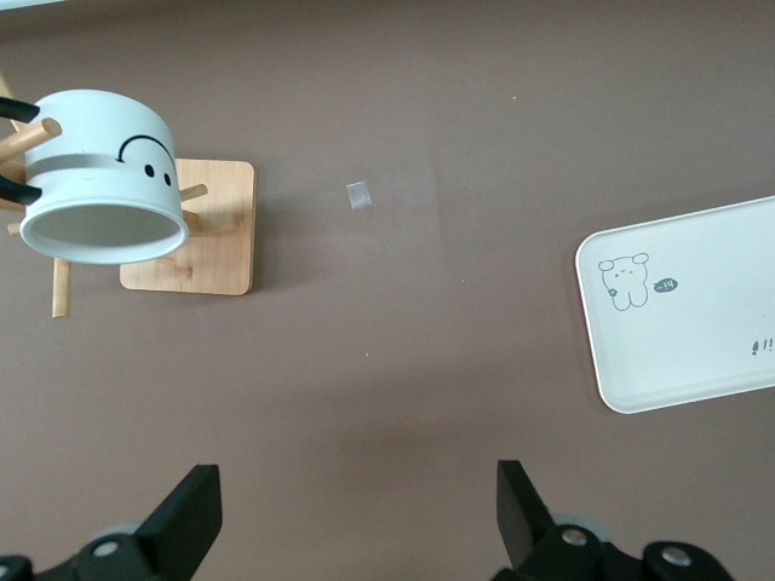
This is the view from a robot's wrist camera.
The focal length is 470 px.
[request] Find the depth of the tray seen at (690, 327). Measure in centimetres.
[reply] About 55.0 cm.
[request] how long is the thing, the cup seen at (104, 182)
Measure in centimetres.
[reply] Roughly 12.1 cm at its longest.
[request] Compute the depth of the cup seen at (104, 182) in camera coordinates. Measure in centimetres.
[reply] The camera is 27.7 cm from the cup seen at (104, 182).
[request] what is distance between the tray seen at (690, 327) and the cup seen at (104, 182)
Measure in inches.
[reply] approx 23.7 in
